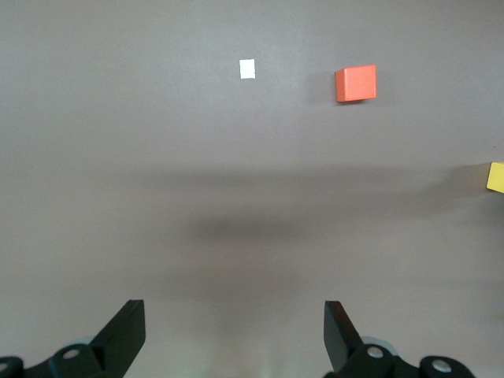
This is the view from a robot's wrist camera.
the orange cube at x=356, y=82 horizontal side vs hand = right
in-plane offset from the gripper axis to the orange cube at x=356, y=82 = right by 16.6 centimeters and up by 20.4 centimeters
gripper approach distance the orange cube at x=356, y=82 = 32.2 centimeters
